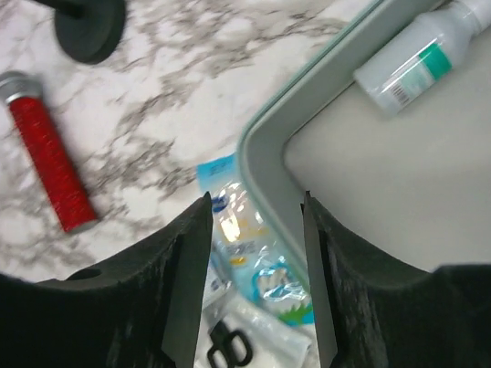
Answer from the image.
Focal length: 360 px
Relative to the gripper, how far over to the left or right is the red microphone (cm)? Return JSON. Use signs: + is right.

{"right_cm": -31.2}

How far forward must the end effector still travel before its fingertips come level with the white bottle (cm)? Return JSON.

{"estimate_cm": 13.2}

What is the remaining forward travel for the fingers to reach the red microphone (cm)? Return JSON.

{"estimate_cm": 27.7}

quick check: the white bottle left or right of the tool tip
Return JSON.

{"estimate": "right"}

